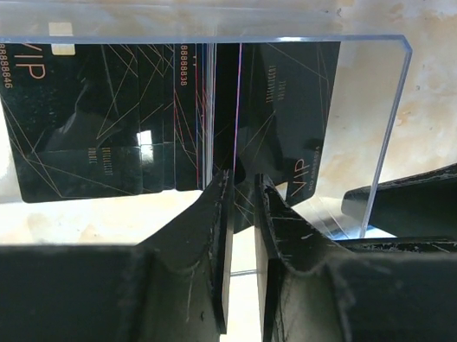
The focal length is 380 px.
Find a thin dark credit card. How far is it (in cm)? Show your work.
Location: (69, 95)
Edges: (7, 123), (138, 114)
Size in the image = √((138 - 7)² + (123 - 114)²) = 131 px
Physical size ≈ 5.3 cm
Depth = focal length · physical size / size in the image = 380 · 5.3 / 131 = 15.4 cm
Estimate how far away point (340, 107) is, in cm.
19.8
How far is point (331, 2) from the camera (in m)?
0.172
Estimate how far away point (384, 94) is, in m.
0.201
